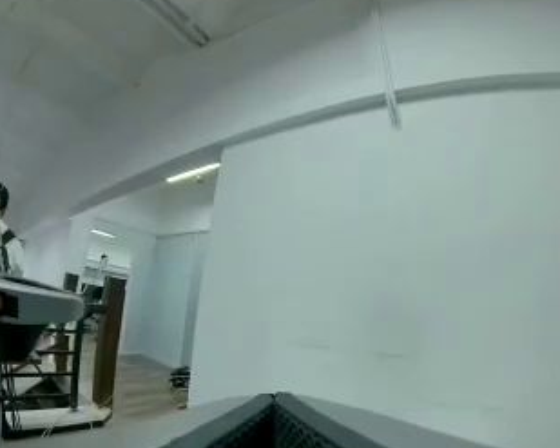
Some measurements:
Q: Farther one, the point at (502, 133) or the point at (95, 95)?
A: the point at (95, 95)
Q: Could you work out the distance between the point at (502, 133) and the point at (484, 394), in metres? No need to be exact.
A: approx. 1.0 metres
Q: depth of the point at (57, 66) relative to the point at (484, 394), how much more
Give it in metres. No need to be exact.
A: approx. 2.1 metres
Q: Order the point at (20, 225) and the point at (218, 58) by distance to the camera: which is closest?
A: the point at (218, 58)
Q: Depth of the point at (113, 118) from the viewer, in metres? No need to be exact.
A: approx. 3.2 metres
